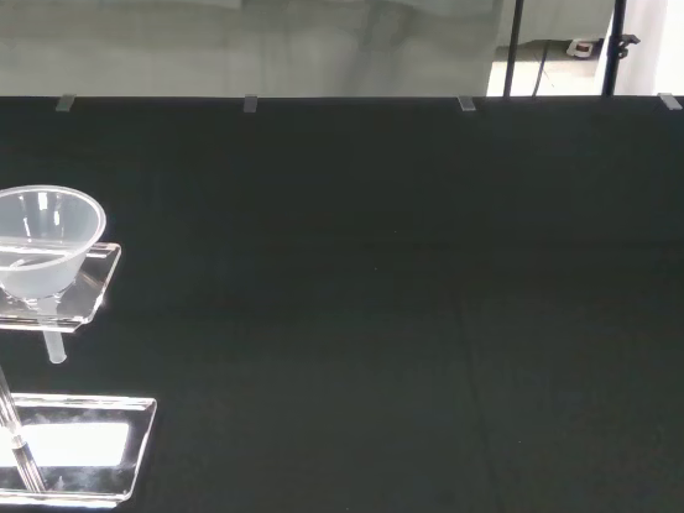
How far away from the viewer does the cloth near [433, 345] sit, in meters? I'd say 0.688 meters.
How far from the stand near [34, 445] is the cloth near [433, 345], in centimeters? About 34.4 centimeters apart.
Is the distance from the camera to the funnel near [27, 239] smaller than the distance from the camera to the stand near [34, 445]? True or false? True.
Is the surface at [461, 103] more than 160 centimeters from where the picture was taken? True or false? False.
